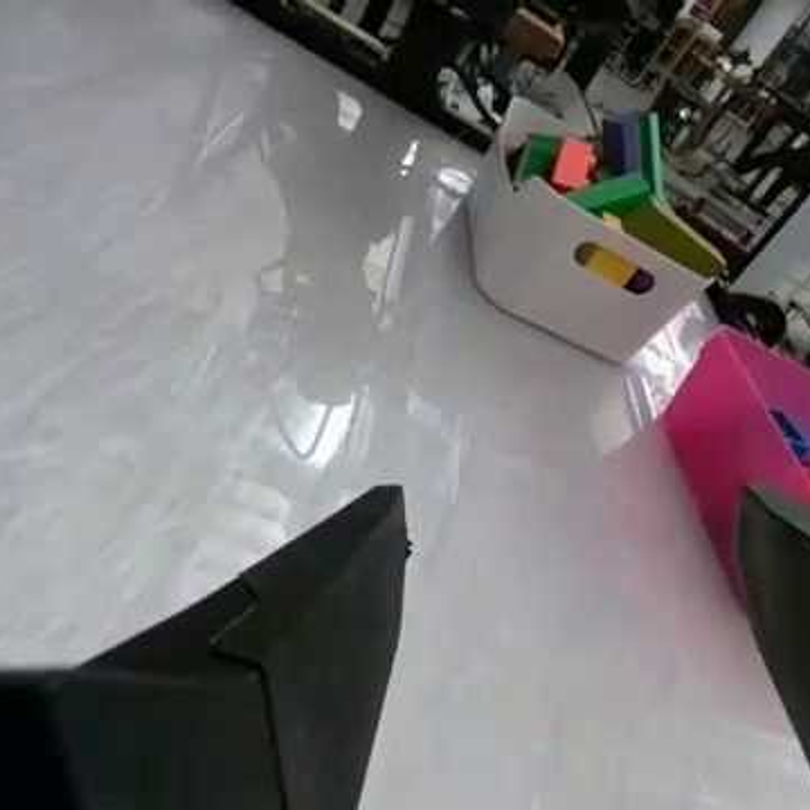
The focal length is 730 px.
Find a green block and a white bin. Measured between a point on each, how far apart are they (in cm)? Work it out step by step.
Green block: pixel (653, 223), depth ≈ 46.6 cm
White bin: pixel (532, 228), depth ≈ 43.4 cm
Difference across the image ≈ 8.0 cm
Depth difference = 46.6 − 43.4 = 3.2 cm
Straight-line distance = √(difference across the image² + depth difference²) = √(8.0² + 3.2²) = 8.6 cm
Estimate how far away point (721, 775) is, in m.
0.274
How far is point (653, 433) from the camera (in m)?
0.455
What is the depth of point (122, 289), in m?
0.290
